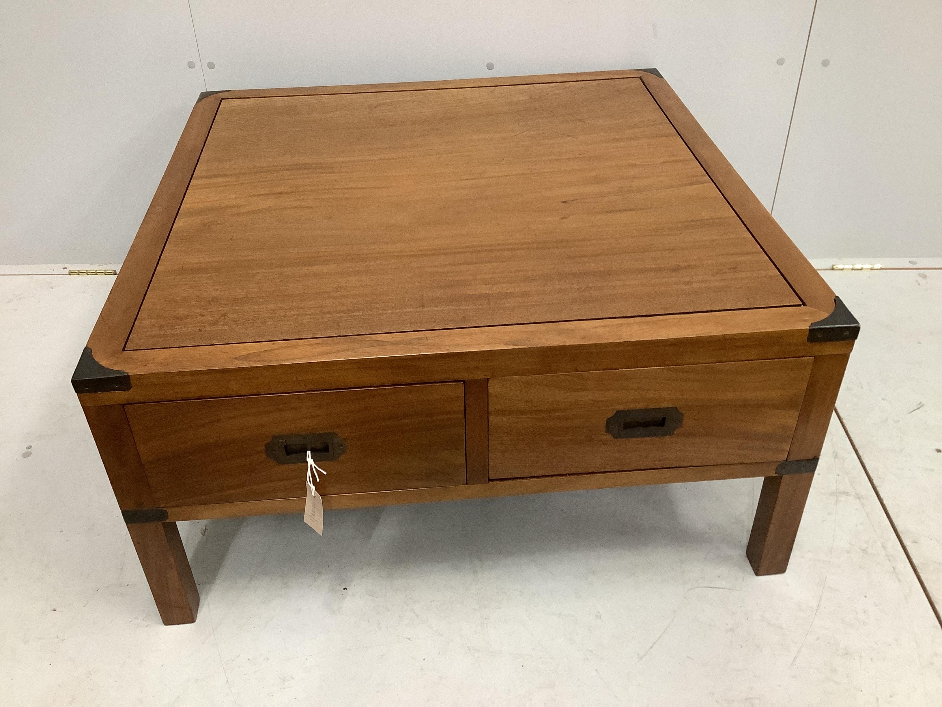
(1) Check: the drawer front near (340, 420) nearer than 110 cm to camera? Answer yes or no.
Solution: no
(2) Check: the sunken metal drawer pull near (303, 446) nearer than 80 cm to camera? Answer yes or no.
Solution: no
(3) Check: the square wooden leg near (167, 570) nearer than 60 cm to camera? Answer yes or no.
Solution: no
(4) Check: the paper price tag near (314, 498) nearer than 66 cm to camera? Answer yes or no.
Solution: no
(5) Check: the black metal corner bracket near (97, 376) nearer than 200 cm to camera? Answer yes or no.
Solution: yes
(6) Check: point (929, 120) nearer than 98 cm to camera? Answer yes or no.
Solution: no
